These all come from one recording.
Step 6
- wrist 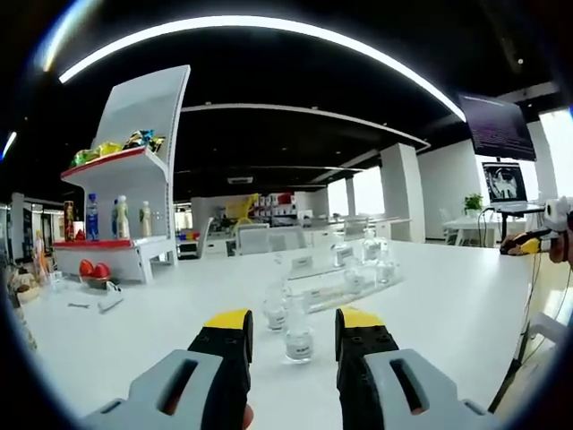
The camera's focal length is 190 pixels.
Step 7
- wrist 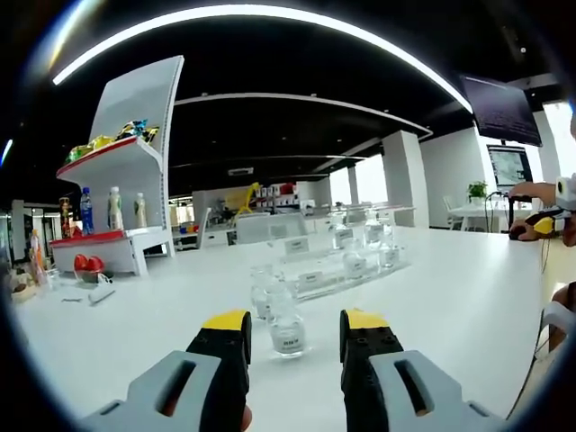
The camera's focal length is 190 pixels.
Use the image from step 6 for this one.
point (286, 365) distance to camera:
205 mm.
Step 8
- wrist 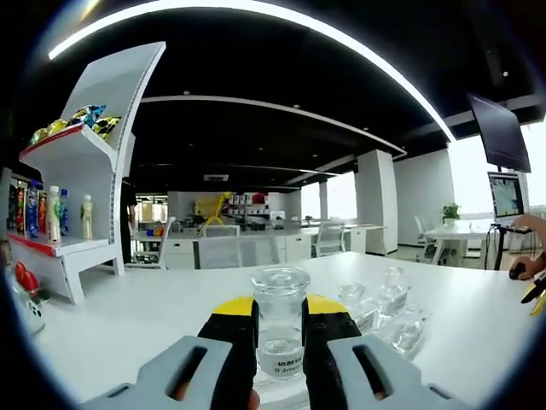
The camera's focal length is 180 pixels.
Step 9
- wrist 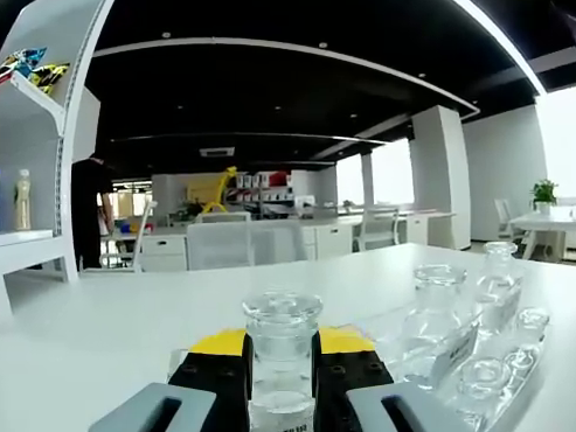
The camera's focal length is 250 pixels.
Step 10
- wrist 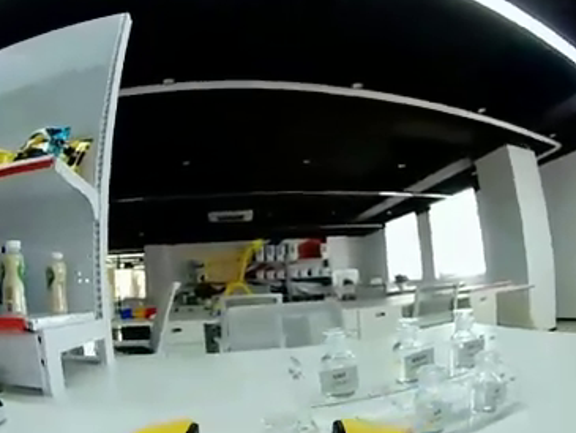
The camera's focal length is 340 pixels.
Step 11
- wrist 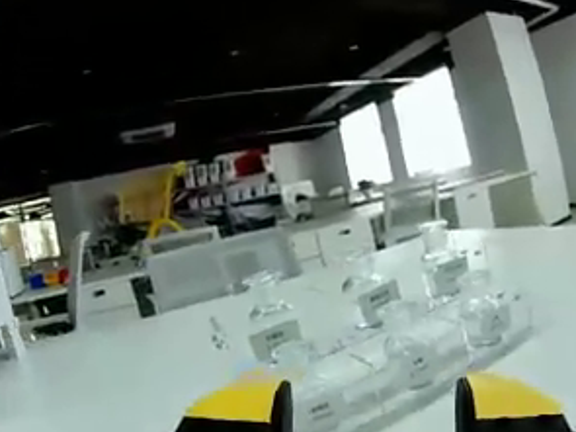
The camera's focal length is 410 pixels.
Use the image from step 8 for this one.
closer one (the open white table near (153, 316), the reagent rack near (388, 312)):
The reagent rack.
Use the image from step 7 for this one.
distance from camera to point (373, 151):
4827 mm.
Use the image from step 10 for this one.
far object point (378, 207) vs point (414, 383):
Point (378, 207).
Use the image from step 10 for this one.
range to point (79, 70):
999 mm.
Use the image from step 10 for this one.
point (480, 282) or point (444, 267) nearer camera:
Point (480, 282).
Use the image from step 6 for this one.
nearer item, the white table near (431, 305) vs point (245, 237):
The white table near (431, 305).
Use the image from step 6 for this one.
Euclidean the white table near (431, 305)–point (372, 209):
5264 mm.
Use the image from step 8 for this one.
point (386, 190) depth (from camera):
3694 mm.
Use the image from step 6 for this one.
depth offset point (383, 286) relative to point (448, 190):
-3180 mm.
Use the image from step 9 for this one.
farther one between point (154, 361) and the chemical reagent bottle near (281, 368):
Point (154, 361).
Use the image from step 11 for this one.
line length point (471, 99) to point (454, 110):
588 mm.
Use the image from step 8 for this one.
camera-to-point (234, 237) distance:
968 mm.
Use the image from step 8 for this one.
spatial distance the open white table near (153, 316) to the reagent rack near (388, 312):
523 mm.
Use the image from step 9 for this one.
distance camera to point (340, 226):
2404 mm.
